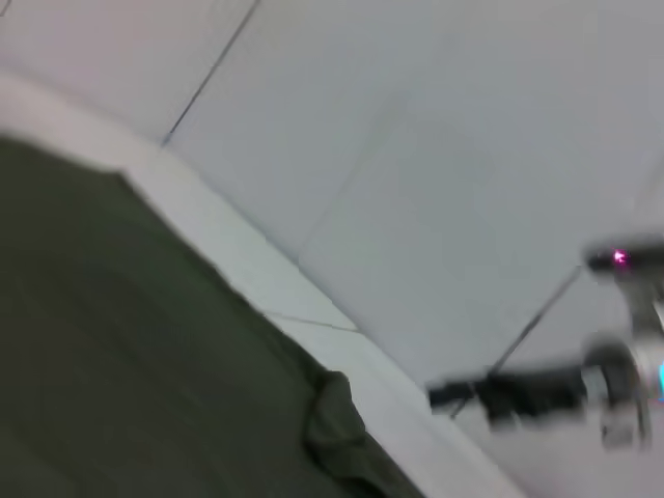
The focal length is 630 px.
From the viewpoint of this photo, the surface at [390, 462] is 57.5 centimetres away.
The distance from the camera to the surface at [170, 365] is 46.6 centimetres.
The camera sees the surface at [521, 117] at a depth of 94.6 centimetres.
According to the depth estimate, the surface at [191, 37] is 112.2 centimetres from the camera.
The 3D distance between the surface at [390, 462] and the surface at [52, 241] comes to 34.8 centimetres.
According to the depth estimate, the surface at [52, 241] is 51.5 centimetres from the camera.
